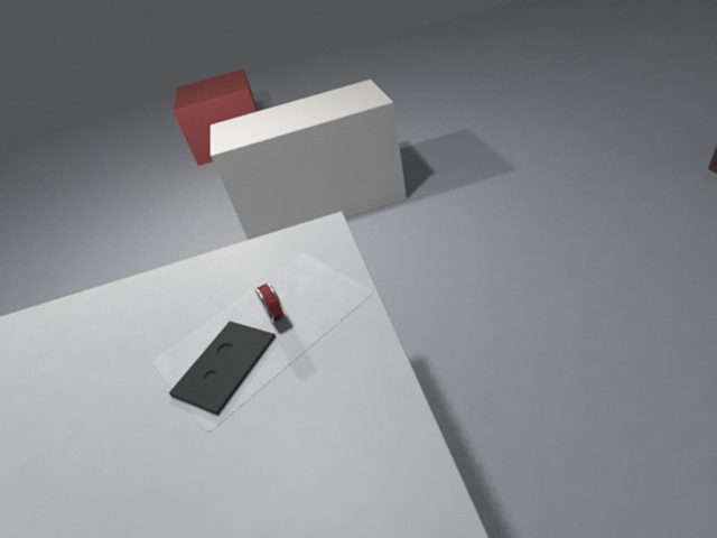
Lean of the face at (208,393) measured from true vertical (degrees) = 90
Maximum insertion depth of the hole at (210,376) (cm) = 0.4
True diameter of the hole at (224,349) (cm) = 3.5
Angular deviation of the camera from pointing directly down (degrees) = 50
